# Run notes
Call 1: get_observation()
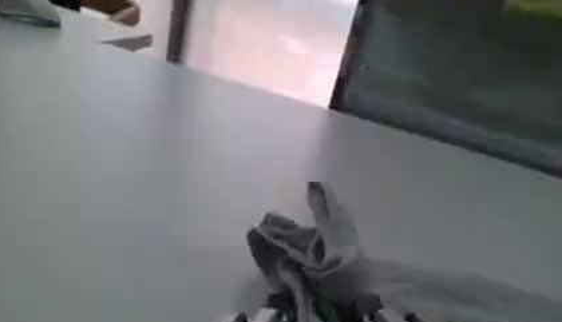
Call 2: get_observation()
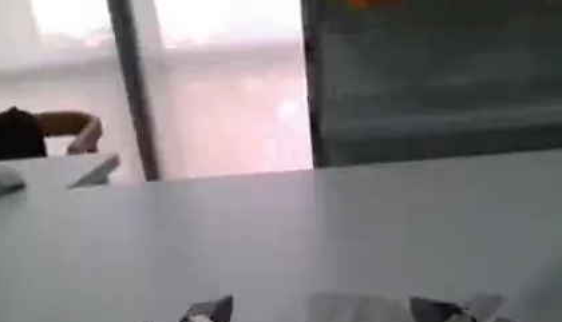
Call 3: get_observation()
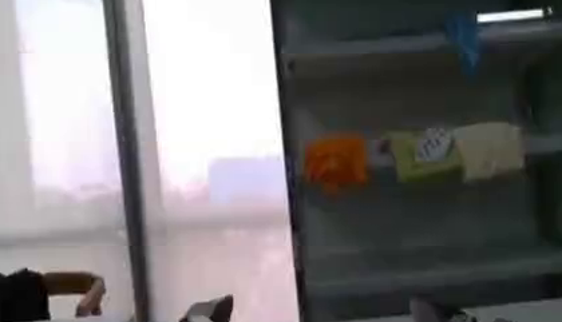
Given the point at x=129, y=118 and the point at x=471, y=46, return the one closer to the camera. the point at x=471, y=46
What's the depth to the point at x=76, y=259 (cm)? around 191.6 cm
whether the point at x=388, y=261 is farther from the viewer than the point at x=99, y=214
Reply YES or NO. NO
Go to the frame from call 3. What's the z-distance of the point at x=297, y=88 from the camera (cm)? around 167.1 cm
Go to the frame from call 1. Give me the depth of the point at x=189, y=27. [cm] around 180.1 cm
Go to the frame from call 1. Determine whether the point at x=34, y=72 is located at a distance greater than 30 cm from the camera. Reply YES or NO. YES
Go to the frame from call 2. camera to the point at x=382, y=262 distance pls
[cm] around 35.3 cm
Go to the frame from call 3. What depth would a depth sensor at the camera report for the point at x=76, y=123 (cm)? around 194.7 cm
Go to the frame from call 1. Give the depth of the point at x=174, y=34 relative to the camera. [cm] around 180.4 cm
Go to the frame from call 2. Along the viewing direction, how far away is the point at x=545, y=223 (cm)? around 38.4 cm
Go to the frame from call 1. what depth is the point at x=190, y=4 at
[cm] around 177.1 cm
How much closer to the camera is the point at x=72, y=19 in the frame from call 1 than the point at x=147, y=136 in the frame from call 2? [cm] 98.8 cm
